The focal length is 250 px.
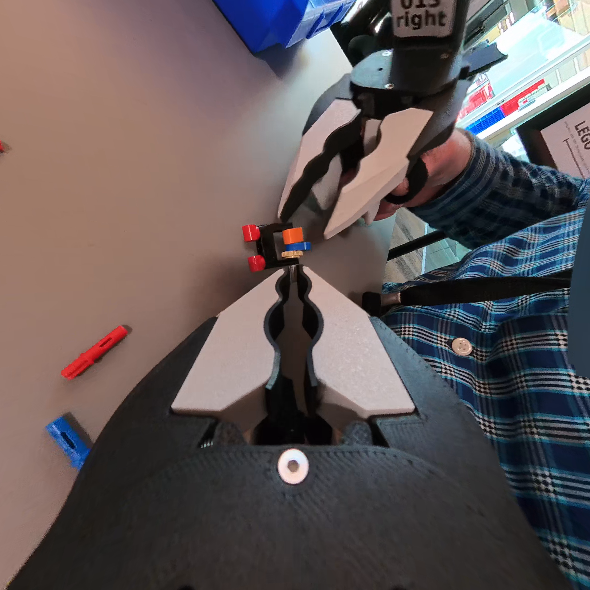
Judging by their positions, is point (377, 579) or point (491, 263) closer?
point (377, 579)

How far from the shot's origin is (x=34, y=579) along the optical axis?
40 mm

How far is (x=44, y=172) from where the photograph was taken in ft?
0.337

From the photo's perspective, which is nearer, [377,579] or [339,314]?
[377,579]

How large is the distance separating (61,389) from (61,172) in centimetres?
9.0

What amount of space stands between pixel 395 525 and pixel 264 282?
0.091 m

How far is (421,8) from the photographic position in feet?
0.513

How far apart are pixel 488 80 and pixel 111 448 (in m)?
5.579

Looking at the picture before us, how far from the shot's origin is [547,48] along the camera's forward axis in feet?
10.969

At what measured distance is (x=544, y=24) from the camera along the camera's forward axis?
3501 millimetres

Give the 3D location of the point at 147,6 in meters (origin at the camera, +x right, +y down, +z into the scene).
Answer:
(-0.094, -0.185, 0.159)

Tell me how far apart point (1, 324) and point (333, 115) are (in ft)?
0.671

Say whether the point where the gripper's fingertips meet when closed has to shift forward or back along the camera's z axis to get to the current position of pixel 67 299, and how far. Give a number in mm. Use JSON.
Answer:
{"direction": "back", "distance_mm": 54}

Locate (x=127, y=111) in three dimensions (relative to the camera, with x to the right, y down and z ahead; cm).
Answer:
(-9.0, -9.9, 13.3)

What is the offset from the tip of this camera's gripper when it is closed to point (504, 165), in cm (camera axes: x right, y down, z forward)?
(22.5, -12.3, 11.4)

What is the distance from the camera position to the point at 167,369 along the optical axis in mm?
74

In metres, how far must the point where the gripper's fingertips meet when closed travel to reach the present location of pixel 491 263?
0.178

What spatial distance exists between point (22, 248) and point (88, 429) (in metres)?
0.072

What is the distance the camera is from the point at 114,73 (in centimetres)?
13.3

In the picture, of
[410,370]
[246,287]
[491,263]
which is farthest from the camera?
[491,263]

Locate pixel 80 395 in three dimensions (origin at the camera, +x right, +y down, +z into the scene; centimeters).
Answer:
(-8.0, 3.8, 9.3)

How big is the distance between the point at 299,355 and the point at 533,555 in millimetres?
131

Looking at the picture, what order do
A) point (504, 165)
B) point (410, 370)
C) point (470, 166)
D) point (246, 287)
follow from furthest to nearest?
point (504, 165) > point (470, 166) > point (246, 287) > point (410, 370)

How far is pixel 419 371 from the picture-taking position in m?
0.073

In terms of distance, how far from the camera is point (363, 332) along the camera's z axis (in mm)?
87

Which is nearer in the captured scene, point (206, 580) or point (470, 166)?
point (206, 580)

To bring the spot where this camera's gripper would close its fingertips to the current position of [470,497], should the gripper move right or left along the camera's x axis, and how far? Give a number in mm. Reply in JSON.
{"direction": "right", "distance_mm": 34}
